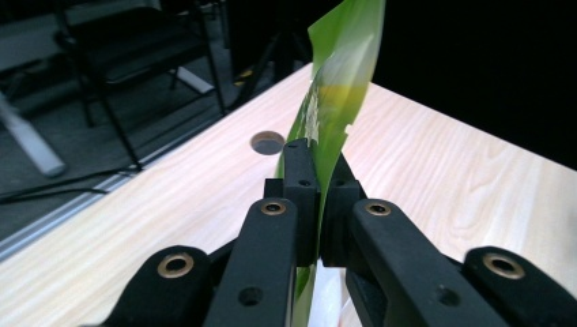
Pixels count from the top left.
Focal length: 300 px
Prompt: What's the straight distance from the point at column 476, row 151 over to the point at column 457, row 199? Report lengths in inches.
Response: 4.4

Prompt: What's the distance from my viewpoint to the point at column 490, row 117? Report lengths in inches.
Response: 24.9

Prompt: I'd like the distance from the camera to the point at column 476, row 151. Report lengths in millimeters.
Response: 439

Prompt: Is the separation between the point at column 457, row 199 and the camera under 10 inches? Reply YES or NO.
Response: NO

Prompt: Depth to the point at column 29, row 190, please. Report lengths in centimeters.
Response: 109.1

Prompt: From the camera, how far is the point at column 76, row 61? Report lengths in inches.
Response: 35.9

